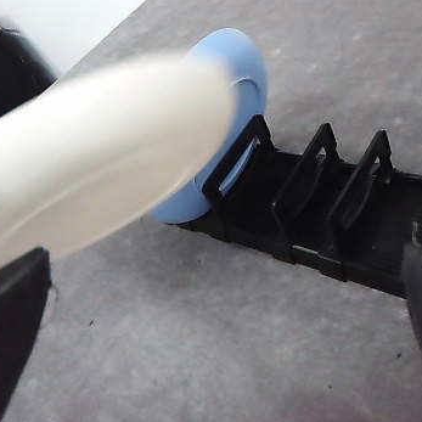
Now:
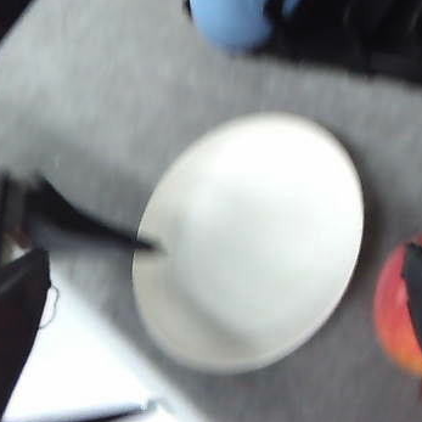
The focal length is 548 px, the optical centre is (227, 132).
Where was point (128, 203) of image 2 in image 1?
[46, 368]
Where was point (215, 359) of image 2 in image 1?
out of view
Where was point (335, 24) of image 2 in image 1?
[263, 207]
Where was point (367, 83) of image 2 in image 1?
[289, 265]
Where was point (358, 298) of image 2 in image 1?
out of view
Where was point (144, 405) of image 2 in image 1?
out of view
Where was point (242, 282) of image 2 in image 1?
out of view
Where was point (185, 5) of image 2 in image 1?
hidden
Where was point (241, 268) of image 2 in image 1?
out of view
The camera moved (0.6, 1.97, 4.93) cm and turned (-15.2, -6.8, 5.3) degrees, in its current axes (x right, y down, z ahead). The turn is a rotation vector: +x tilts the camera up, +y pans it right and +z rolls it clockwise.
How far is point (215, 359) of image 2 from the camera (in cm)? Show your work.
In image 1: out of view, so can't triangulate
Depth ≈ 38.2 cm
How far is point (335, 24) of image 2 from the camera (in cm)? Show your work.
In image 1: (263, 207)
Lens distortion: small
Corrected for the turn = (263, 207) rotated by (15.2, 6.8, -5.3) degrees = (330, 54)
Shift in y = 54 − 24 = 30 px
Pixels from centre = 54 − 132 = -78 px
Depth = (focal length × move down − pixels from centre × move ahead) / shift = (548 × 1.97 − (-78) × 4.93) / 30 = (1079.56 − (-384.54)) / 30 = 1464.1 / 30 = 48.8 cm
